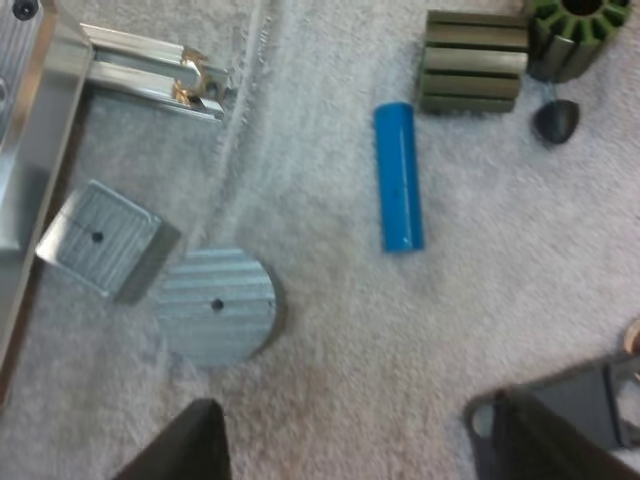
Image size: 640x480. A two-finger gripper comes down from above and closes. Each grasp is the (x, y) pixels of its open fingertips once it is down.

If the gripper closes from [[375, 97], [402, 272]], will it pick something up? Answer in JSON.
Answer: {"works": true}

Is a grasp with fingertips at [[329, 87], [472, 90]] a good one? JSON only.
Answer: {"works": false, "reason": "slips"}

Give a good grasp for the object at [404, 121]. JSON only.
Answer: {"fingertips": [[354, 185], [442, 177]]}

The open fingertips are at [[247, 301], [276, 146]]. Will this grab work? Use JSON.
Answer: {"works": false, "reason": "finger_hits_object"}

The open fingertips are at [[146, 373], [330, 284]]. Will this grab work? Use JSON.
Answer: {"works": true}

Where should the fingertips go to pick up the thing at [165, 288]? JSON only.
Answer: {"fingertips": [[215, 389], [238, 228]]}

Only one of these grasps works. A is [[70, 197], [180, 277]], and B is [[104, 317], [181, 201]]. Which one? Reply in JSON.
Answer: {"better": "B", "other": "blocked"}

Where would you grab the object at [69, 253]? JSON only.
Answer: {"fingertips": [[74, 307], [162, 180]]}

